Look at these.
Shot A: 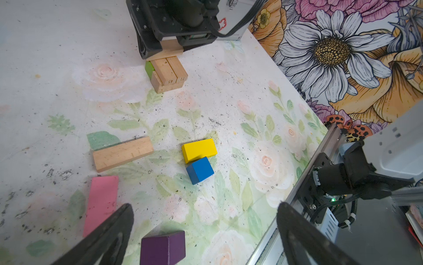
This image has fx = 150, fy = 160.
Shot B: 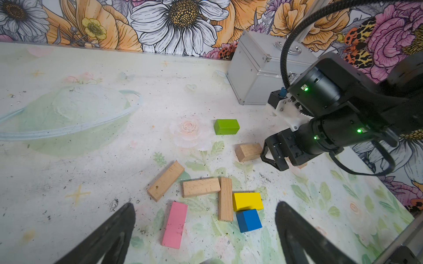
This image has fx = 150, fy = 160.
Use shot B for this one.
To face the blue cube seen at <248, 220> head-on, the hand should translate 0.077 m to the right and 0.171 m down.
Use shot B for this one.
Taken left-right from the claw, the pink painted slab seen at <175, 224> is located 0.049 m to the left.
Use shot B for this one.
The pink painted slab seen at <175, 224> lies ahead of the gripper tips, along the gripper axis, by 0.091 m.
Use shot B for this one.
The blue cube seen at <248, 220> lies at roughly 0.266 m from the camera.
